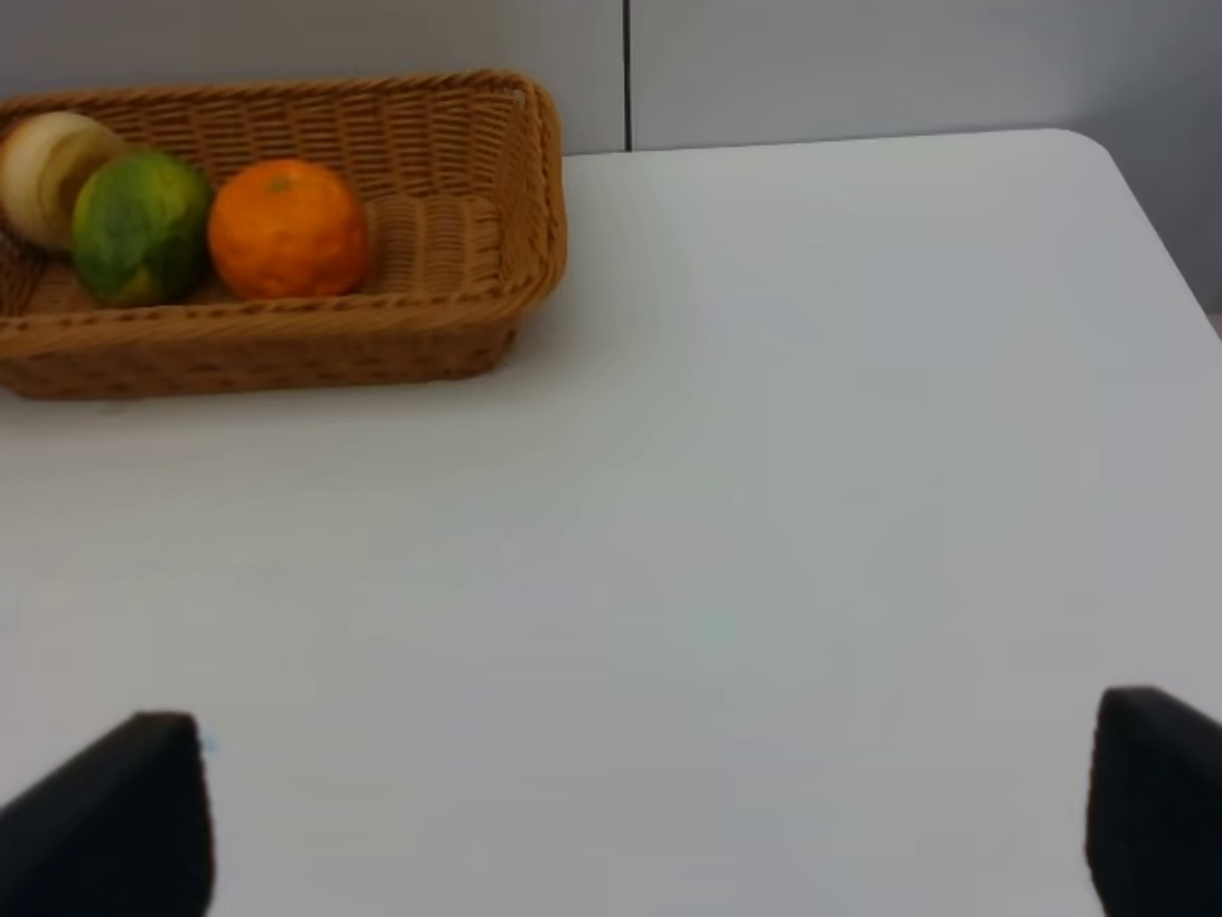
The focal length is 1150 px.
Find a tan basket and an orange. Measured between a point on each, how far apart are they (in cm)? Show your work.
Tan basket: pixel (451, 157), depth ≈ 61.9 cm
Orange: pixel (287, 224), depth ≈ 52.7 cm
Offset in the image plane ≈ 8.3 cm
Depth offset = 61.9 − 52.7 = 9.2 cm
Distance = √(offset in the image plane² + depth offset²) = √(8.3² + 9.2²) = 12.4 cm
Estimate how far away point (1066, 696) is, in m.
0.422
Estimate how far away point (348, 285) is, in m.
0.554
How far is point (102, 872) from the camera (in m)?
0.098
